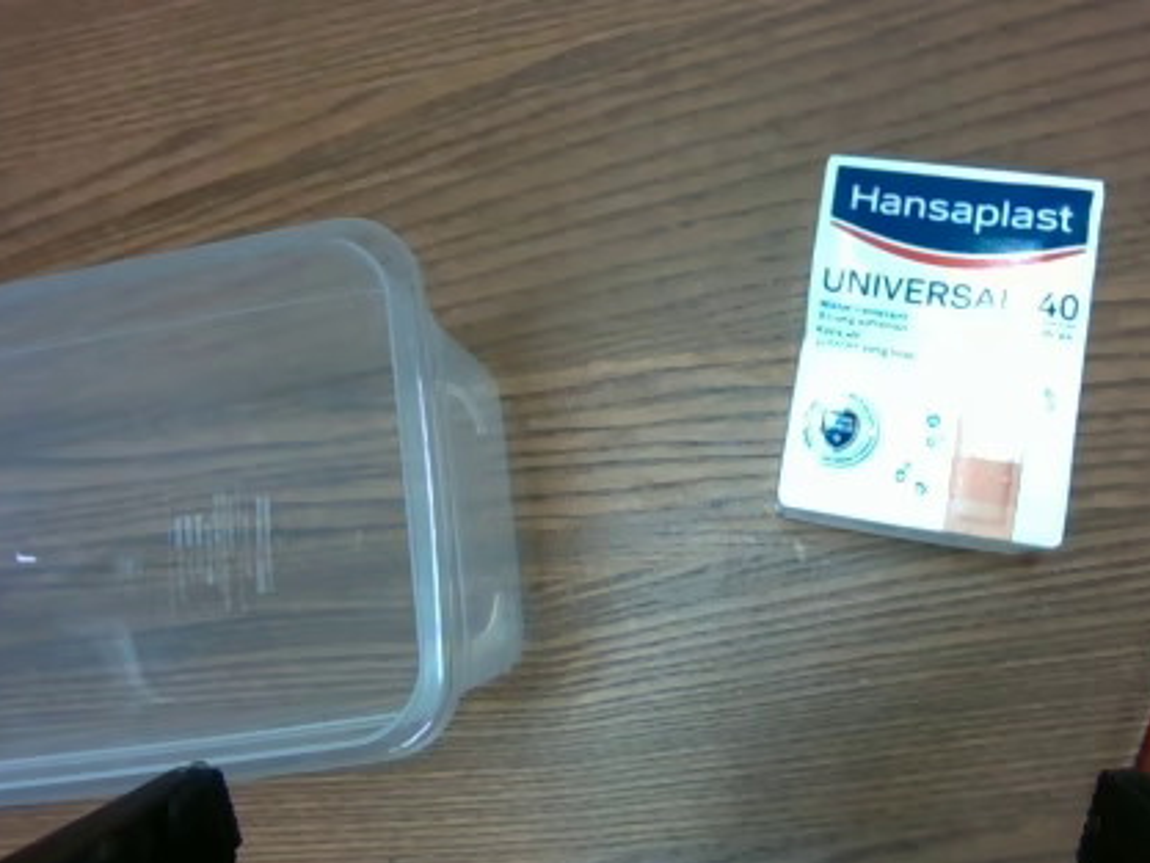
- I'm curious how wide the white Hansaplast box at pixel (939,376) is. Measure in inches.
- The width of the white Hansaplast box at pixel (939,376) is 3.0 inches.
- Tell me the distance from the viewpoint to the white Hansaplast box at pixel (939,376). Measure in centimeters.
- Seen from the camera, the white Hansaplast box at pixel (939,376) lies at a depth of 25.5 centimeters.
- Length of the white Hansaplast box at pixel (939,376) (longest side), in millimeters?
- The overall length of the white Hansaplast box at pixel (939,376) works out to 109 millimeters.
